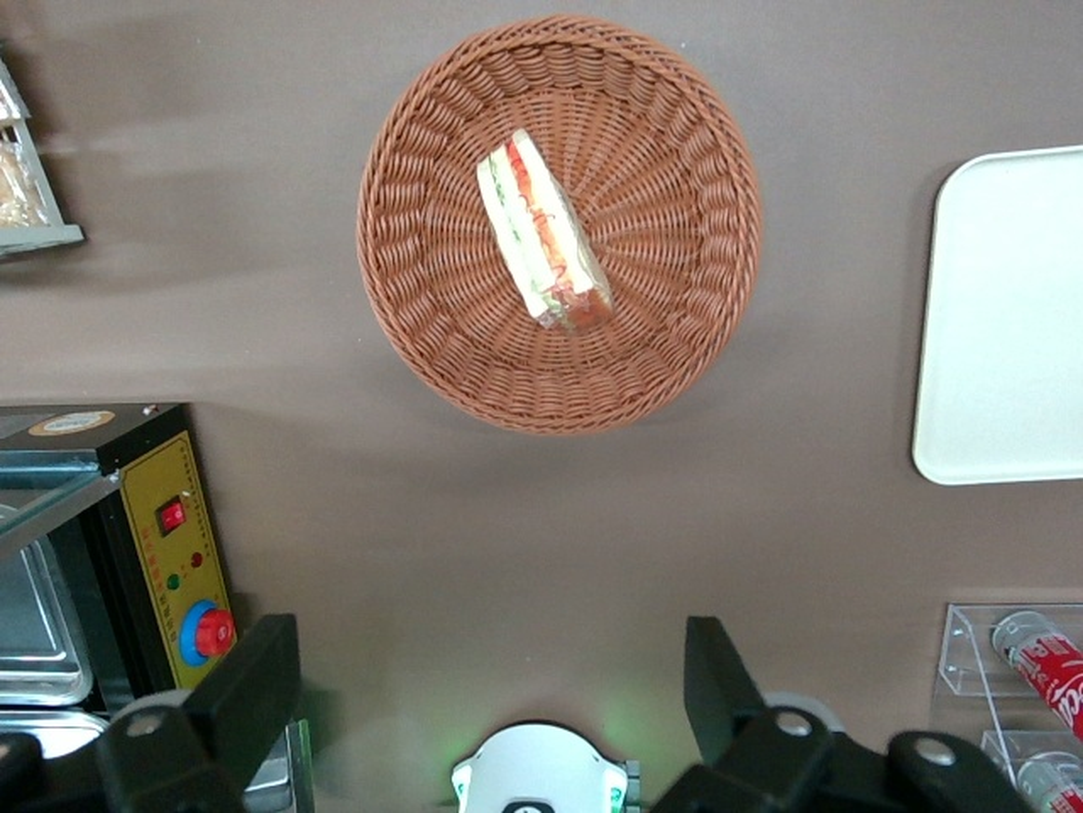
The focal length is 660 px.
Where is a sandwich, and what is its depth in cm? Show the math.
Location: (542, 229)
Opposite edges: (501, 253), (576, 217)
Size in pixels = sqrt((576 - 501)^2 + (253 - 217)^2) = 83 px
True size ≈ 5.5 cm
Distance from the camera = focal length * true size / size in pixels = 660 * 5.5 / 83 = 43.7 cm
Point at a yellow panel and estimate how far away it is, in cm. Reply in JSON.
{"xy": [161, 561], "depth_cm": 56.7}
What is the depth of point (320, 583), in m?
0.657
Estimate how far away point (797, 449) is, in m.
0.571
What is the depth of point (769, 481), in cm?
58.3
